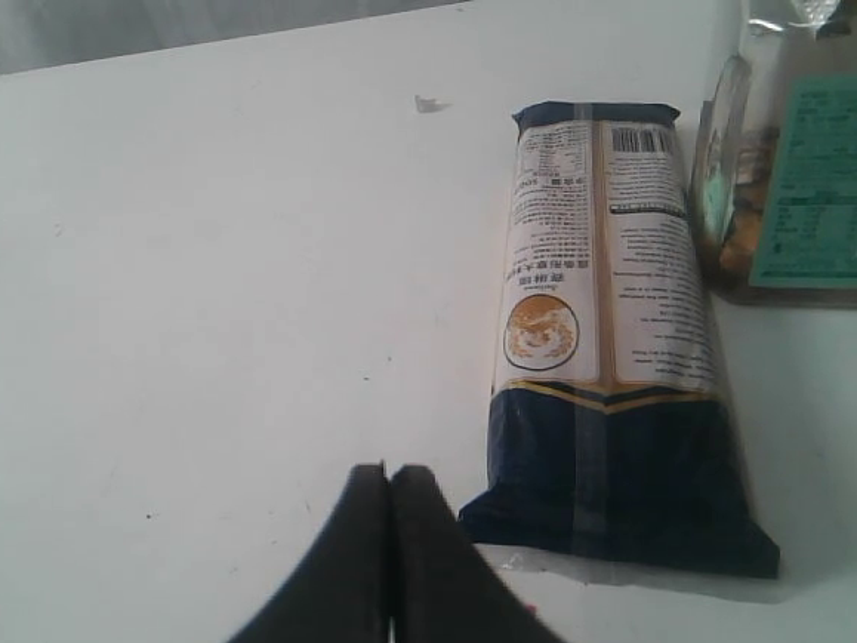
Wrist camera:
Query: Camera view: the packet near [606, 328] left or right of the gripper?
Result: Looks like right.
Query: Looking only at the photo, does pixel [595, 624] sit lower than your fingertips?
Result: Yes.
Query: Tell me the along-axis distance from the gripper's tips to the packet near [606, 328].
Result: The packet near [606, 328]: 16.3 cm.
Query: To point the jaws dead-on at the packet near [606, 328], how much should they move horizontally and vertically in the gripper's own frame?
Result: Move the gripper 8.5 cm right and 2.9 cm down.
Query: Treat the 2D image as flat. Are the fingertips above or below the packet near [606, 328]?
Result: The fingertips appear below the packet near [606, 328] in the 2D image.
